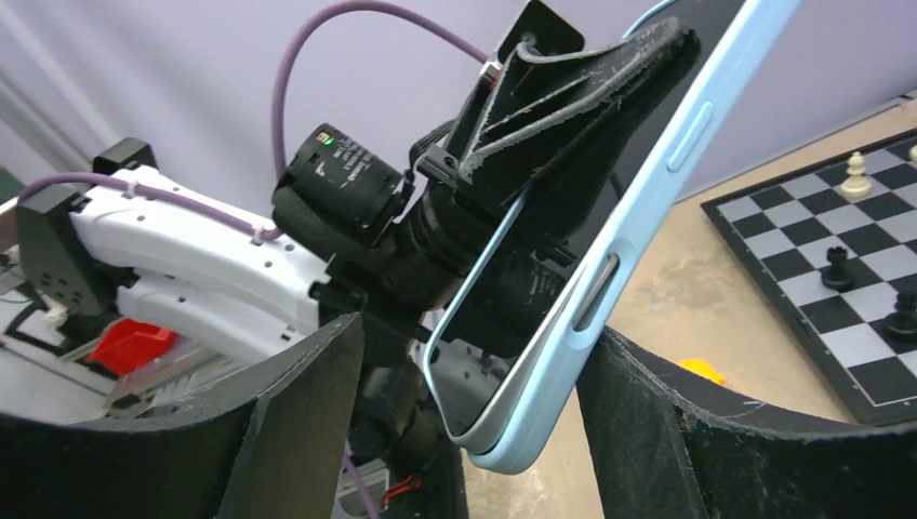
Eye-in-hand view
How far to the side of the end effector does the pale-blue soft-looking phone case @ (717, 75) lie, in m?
Around 0.058m right.

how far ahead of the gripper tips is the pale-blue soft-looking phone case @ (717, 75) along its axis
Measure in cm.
It's 1.9cm.

